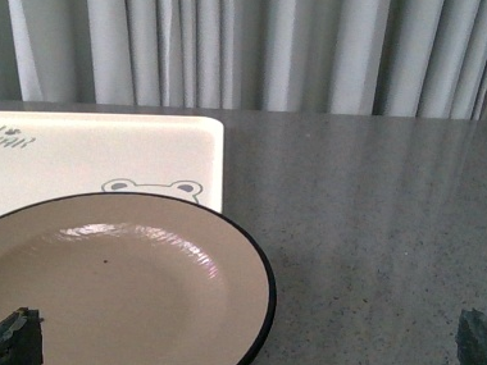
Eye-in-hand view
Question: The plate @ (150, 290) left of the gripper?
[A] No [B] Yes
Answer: B

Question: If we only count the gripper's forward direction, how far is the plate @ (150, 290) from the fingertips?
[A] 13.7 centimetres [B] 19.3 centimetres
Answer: B

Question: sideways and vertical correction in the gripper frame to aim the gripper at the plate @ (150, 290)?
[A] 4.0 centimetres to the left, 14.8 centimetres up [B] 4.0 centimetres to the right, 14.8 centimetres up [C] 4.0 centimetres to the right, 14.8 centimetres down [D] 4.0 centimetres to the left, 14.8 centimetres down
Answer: D

